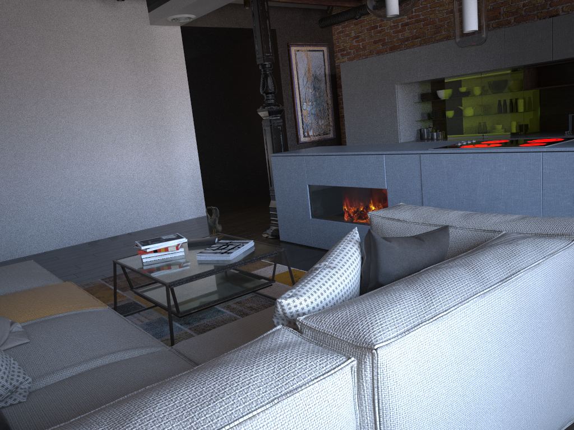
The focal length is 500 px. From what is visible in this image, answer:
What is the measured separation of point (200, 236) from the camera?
5.38 meters

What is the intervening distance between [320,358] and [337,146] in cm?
372

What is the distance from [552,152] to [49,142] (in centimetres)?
486

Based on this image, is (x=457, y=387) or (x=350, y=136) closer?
(x=457, y=387)

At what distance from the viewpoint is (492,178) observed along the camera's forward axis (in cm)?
294

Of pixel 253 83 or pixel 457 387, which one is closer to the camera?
pixel 457 387

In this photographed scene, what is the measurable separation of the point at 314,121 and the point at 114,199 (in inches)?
129

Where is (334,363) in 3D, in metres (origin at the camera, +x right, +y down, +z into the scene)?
(0.10, 0.29, 1.00)

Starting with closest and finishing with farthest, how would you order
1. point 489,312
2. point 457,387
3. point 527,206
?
1. point 457,387
2. point 489,312
3. point 527,206

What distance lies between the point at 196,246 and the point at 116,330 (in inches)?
48.1

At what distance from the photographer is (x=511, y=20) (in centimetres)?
560

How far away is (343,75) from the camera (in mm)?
6805

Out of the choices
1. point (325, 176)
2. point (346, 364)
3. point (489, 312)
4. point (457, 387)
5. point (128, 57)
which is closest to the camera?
point (346, 364)

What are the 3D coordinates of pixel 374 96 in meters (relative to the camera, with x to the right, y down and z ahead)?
(1.14, -1.58, 6.45)

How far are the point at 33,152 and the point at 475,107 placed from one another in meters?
4.93

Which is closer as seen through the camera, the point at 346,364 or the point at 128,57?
the point at 346,364

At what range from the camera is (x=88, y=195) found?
18.7ft

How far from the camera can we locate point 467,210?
10.2 ft

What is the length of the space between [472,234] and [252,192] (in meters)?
6.50

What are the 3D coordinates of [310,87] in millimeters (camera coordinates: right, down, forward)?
(360, -1975, 7509)

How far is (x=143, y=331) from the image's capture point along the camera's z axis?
201 centimetres

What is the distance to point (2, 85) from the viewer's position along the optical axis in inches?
199

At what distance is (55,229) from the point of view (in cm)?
550
